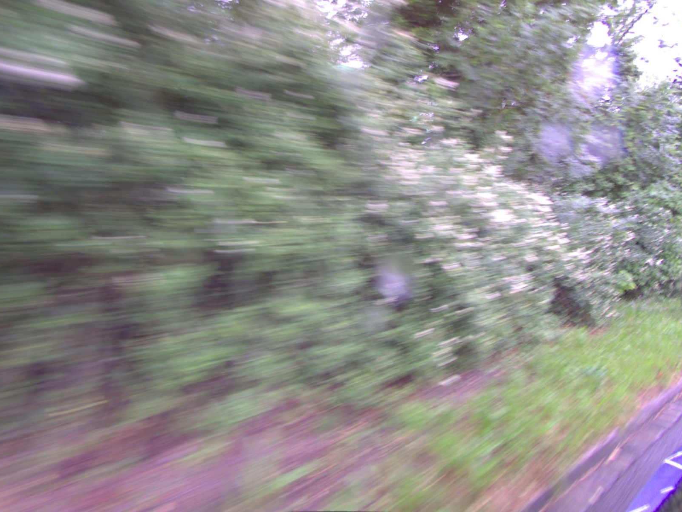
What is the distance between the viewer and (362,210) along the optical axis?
3491mm

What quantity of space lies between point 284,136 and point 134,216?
989 mm

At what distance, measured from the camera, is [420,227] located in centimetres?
352

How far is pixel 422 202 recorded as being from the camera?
12.5ft

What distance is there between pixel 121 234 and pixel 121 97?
661 millimetres

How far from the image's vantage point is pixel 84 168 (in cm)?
211

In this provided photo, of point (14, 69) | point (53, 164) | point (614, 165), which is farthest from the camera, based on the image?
point (614, 165)

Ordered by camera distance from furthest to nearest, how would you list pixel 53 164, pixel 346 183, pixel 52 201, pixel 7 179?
pixel 346 183, pixel 52 201, pixel 7 179, pixel 53 164

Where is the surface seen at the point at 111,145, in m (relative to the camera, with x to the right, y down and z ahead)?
(-1.11, -0.51, 2.03)

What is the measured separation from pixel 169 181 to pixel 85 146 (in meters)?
0.41

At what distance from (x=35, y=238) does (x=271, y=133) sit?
1368mm

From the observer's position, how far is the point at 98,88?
2.09 metres

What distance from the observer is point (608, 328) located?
6.51 metres

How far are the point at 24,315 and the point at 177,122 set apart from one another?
1.33 metres

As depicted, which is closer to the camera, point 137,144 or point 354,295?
point 137,144

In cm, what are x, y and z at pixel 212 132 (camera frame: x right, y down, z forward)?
(-76, -70, 249)

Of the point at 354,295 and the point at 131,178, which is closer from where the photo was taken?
the point at 131,178

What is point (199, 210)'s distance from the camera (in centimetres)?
216

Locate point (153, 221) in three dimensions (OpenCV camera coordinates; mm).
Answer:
(-1054, -186, 2371)

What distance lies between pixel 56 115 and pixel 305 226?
1424mm

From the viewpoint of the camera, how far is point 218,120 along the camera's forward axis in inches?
97.0

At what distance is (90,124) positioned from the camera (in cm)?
217

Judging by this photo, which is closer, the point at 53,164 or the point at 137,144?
the point at 53,164
